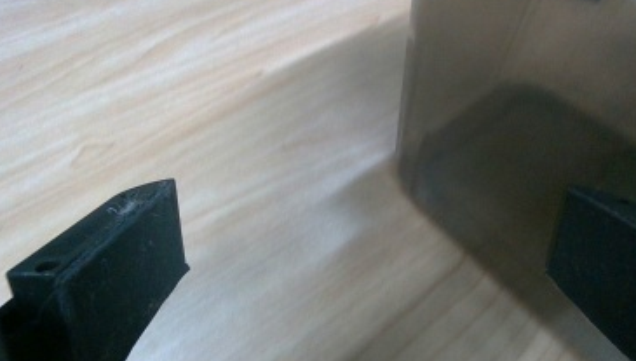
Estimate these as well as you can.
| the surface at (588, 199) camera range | 73 mm |
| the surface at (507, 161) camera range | 106 mm |
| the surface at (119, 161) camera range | 190 mm |
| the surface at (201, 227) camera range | 169 mm |
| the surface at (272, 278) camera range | 156 mm |
